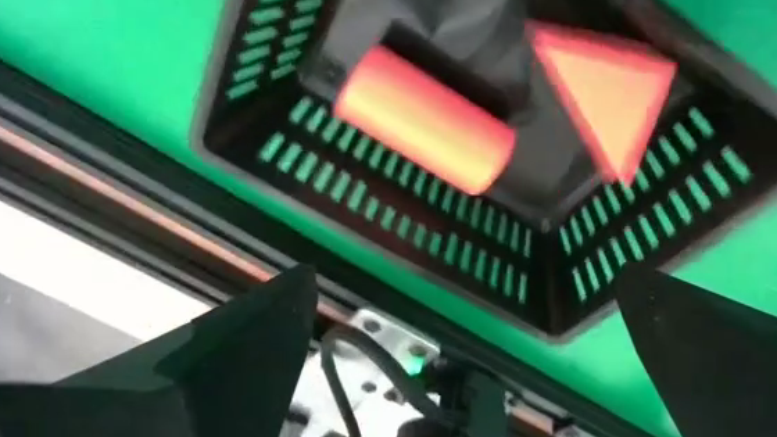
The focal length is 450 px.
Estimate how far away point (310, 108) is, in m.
0.179
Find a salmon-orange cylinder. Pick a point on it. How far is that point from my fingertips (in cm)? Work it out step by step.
Where the fingertips would meet: pixel (470, 284), depth ~ 11.0 cm
Salmon-orange cylinder: pixel (394, 103), depth ~ 15.3 cm
Forward = object depth - fingertip depth = 15.3 - 11.0 = 4.3 cm
Right of the fingertips ~ -2.2 cm
Down from the fingertips ~ -5.4 cm
Straight-line distance = sqrt(forward**2 + right**2 + down**2) = sqrt(4.3**2 + (-2.2)**2 + (-5.4)**2) = 7.2 cm
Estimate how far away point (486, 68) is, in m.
0.169
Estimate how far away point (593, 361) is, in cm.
26.7
